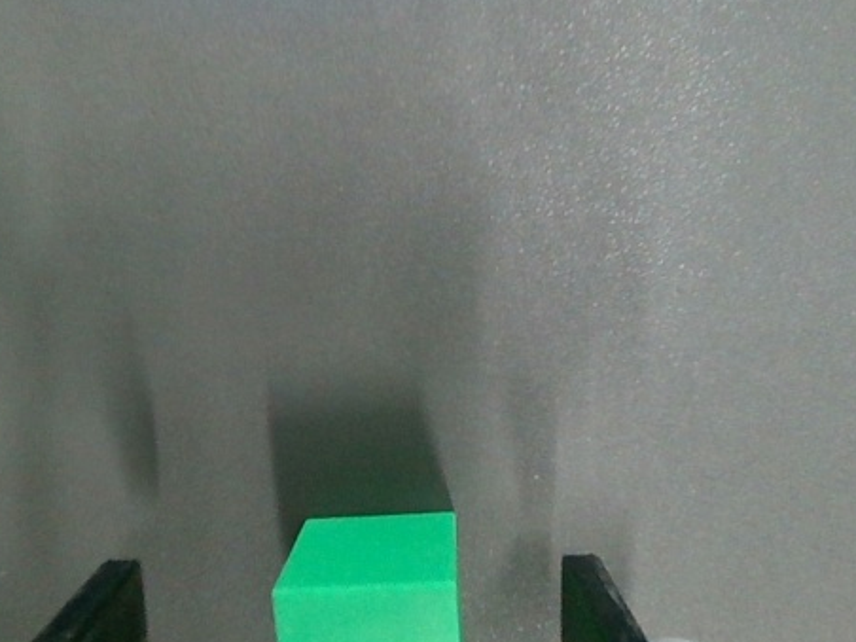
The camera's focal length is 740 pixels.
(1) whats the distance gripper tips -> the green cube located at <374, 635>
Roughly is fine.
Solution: ~3 cm
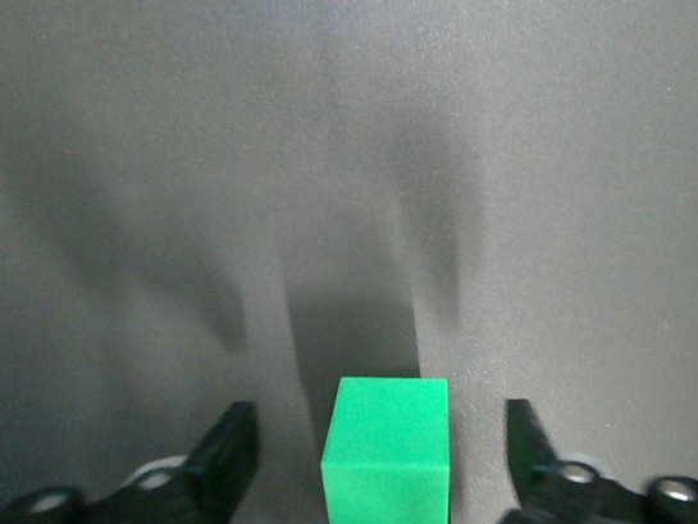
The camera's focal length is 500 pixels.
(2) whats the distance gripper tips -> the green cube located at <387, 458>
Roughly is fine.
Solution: ~4 cm
